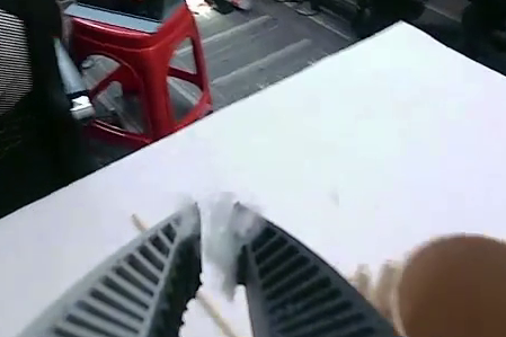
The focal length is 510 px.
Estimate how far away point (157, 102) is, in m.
1.376
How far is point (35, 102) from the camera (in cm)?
68.1
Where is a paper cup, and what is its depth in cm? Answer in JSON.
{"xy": [477, 304], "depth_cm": 23.3}
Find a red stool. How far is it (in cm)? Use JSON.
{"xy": [142, 52], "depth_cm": 129.0}
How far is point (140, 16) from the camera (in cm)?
133.1
